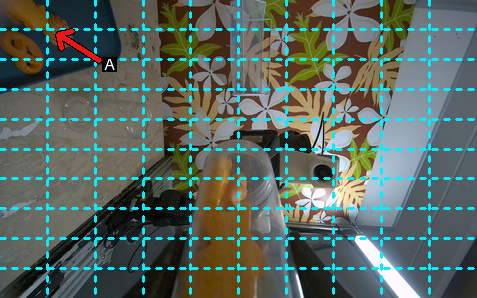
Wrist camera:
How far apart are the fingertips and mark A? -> 37.2 centimeters.
